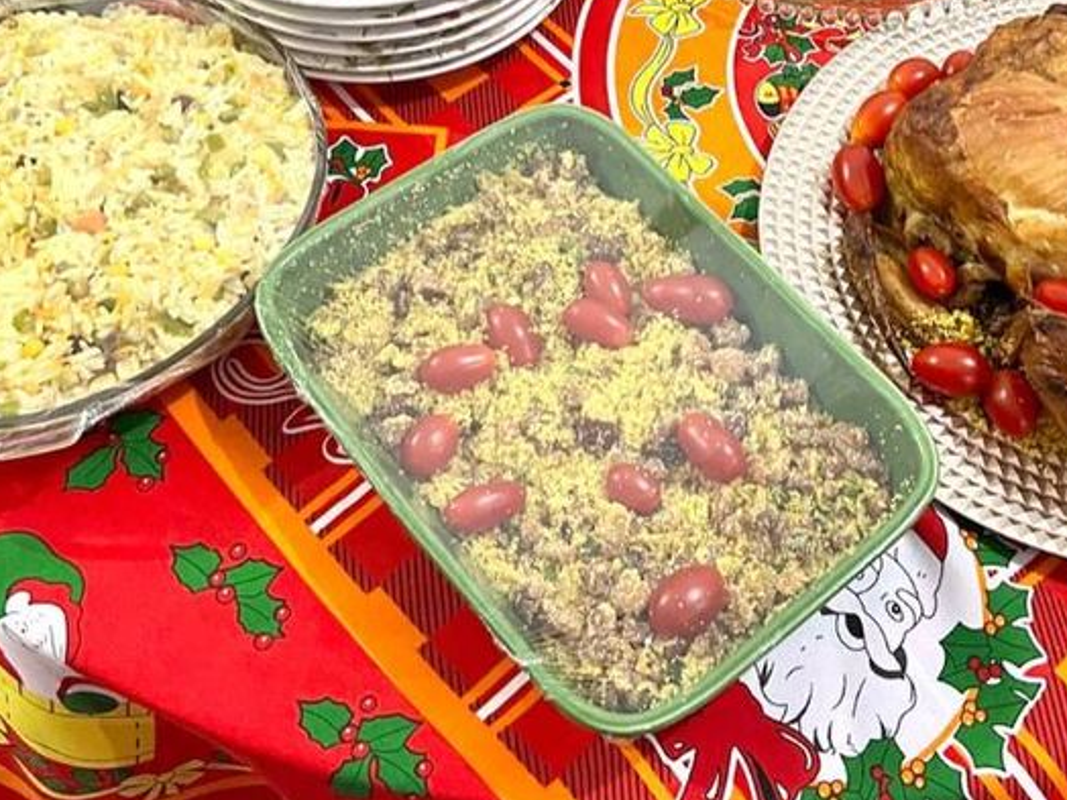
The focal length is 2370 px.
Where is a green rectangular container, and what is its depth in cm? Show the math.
Position in the image: (709, 253)
Edges: (324, 222), (899, 534)
Apparent size = sqrt((899 - 324)^2 + (534 - 222)^2) = 654 px
True size ≈ 32.9 cm
Distance from the camera = focal length * true size / apparent size = 2370 * 32.9 / 654 = 119.2 cm
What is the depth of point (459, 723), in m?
1.161
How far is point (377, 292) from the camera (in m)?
1.203
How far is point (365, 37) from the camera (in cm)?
136.8
